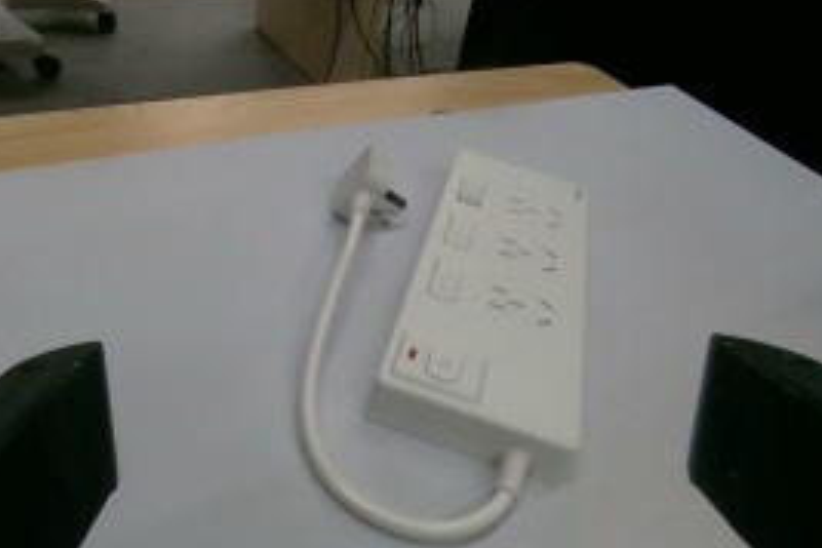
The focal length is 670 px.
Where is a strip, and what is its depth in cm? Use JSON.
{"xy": [497, 309], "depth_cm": 31.4}
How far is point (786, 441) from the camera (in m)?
0.079
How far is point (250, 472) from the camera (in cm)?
25.8
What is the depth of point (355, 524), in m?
0.250
